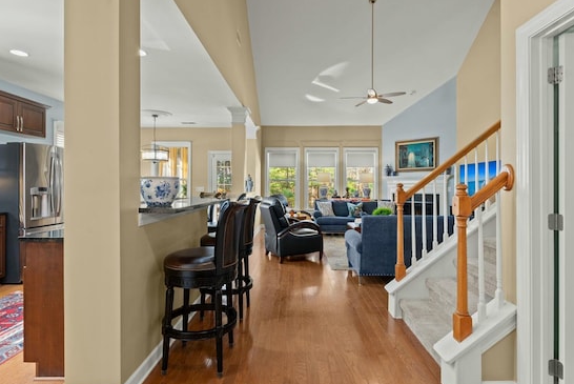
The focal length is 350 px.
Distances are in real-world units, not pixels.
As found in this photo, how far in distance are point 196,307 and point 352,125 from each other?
8504mm

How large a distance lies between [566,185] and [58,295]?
296 centimetres

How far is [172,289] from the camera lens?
2397 mm

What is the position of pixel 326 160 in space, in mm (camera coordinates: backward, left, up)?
(-10355, -1165, 921)

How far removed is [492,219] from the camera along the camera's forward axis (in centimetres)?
306

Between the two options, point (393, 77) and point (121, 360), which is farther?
point (393, 77)

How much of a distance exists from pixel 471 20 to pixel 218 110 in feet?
16.0

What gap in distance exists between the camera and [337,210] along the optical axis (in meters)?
8.84

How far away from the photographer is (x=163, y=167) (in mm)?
9337

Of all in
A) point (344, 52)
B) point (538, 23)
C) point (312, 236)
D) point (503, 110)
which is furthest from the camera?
point (344, 52)

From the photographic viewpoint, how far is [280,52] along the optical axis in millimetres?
7074

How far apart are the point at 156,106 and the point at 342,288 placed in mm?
4504

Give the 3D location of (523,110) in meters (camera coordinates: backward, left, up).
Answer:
(-1.85, -1.25, 0.43)

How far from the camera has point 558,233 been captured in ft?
5.88

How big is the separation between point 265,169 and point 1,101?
658 centimetres

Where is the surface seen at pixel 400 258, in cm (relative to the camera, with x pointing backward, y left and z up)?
(-332, -107, -63)

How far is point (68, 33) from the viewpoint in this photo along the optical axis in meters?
1.97

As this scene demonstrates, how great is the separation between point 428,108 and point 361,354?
737cm

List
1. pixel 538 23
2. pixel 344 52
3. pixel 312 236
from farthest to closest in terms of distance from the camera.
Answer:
pixel 344 52 > pixel 312 236 > pixel 538 23

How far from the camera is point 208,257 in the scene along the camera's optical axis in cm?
241

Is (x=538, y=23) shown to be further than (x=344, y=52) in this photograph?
No

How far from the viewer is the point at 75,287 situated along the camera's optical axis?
196 cm

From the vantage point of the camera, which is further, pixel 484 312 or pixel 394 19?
pixel 394 19
